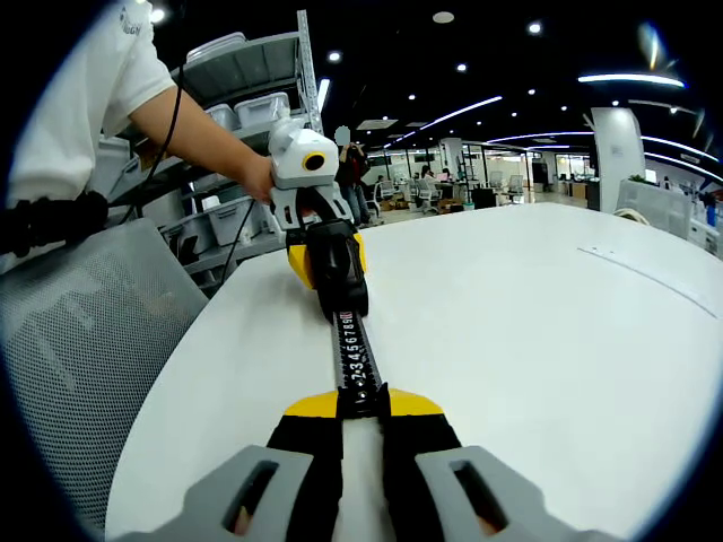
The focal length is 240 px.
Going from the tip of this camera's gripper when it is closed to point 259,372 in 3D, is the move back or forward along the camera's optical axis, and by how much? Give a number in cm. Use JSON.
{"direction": "forward", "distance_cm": 3.6}

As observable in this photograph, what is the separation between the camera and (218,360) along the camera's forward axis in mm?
179

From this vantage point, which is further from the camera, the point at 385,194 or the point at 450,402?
the point at 385,194

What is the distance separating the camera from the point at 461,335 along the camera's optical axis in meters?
0.16

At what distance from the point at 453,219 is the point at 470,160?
18.111ft

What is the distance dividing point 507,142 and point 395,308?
7063 mm

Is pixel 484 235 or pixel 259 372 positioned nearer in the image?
pixel 259 372

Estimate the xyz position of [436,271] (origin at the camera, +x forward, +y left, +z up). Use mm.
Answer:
(283, -88, 12)

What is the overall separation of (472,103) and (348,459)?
5.45 meters

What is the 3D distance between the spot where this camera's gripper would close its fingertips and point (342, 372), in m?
0.02

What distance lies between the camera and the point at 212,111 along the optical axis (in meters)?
0.81

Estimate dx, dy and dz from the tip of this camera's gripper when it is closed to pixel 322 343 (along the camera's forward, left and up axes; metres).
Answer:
(0.062, 0.038, 0.011)

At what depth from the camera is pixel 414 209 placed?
16.279 feet

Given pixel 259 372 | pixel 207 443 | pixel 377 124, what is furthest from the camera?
pixel 377 124

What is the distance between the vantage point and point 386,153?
5364mm

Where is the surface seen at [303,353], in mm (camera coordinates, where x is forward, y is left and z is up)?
(178, 48, -57)

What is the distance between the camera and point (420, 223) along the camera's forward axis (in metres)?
0.59

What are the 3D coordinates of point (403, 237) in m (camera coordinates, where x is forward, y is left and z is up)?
(0.471, -0.078, 0.087)

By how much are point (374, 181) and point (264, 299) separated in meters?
5.67

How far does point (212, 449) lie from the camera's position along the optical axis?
9.3 cm

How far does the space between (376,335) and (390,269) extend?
14.6 centimetres

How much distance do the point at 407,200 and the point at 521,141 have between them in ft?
12.55

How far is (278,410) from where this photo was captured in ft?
0.41

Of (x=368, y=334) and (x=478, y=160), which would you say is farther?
(x=478, y=160)

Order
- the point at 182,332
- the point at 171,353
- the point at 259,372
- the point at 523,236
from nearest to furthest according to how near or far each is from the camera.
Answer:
the point at 259,372, the point at 171,353, the point at 182,332, the point at 523,236

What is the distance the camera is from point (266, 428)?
11.2 cm

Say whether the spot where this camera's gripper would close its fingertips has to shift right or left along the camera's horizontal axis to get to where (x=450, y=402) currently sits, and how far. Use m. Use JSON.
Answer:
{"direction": "right", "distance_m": 0.043}
